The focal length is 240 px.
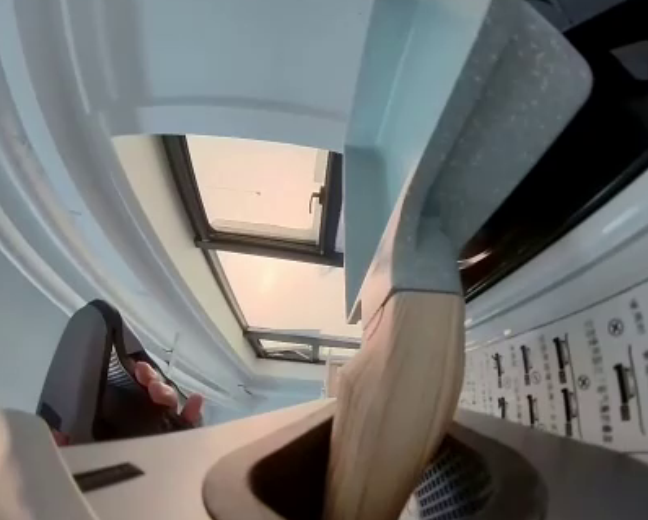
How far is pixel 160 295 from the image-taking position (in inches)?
68.22

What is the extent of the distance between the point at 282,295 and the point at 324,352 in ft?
5.513

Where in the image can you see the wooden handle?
[378,408]

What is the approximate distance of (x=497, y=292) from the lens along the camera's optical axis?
9.1 centimetres

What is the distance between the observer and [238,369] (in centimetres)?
336.1

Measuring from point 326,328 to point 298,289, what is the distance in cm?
91.6

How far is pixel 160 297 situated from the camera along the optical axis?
68.28 inches

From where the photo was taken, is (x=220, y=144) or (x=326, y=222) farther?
(x=326, y=222)

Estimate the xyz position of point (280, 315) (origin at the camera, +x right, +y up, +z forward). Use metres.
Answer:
(-0.485, -0.600, 2.713)

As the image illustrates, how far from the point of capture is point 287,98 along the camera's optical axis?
744mm

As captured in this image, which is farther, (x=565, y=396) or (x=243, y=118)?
(x=243, y=118)

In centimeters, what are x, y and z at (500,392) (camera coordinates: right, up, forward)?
(6.9, -5.3, 7.3)

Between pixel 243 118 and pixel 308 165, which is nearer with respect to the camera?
pixel 243 118

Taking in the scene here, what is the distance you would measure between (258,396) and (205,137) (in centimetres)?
389.5

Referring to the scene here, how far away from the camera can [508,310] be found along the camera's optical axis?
0.262 feet

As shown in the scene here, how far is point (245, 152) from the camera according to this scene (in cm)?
122.1

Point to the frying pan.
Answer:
(437, 98)

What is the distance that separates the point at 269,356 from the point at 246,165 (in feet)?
10.622

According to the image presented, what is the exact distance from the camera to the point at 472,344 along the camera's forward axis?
10.2cm
